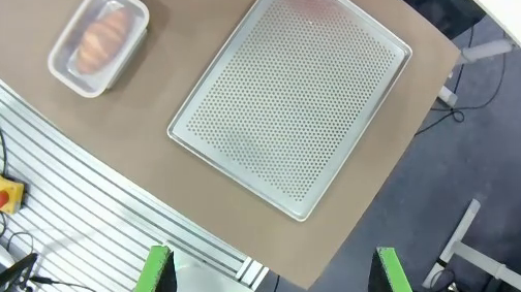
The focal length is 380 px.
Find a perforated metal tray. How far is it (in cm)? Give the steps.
Position in the image: (292, 88)
Endpoints: (233, 179), (351, 2)
Size in the image = √((351 - 233)² + (179 - 2)²) = 213 px
Actual size ≈ 41.0 cm
Depth = focal length × actual size / size in the image = 380 × 41.0 / 213 = 73.1 cm
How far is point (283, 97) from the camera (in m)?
0.686
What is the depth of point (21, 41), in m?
0.618
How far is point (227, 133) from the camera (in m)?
0.678
